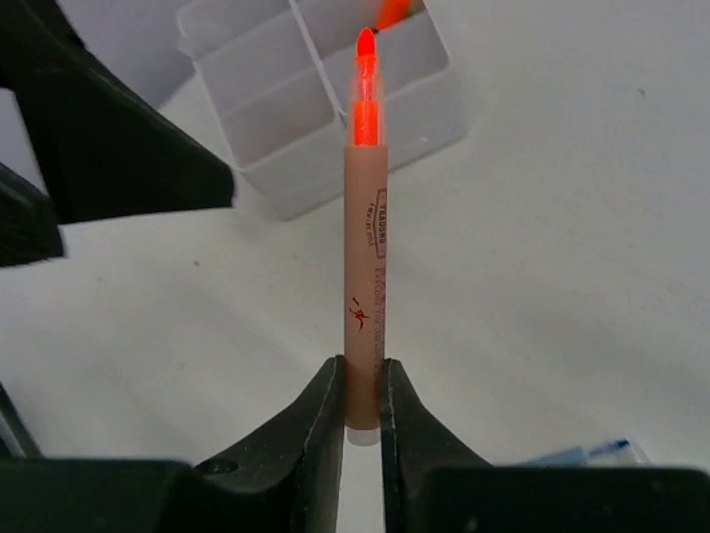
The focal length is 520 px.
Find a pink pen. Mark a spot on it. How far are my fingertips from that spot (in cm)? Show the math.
Where the fingertips would meet: pixel (365, 373), depth ~ 14.9 cm
Pink pen: pixel (363, 241), depth ~ 12.9 cm
Forward = object depth - fingertip depth = 12.9 - 14.9 = -2.0 cm
Right of the fingertips ~ 0.0 cm
Down from the fingertips ~ -3.5 cm
Straight-line distance = sqrt(forward**2 + right**2 + down**2) = sqrt((-2.0)**2 + 0.0**2 + (-3.5)**2) = 4.0 cm
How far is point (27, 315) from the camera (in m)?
0.54
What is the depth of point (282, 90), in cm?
41.8
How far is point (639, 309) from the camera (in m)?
0.33
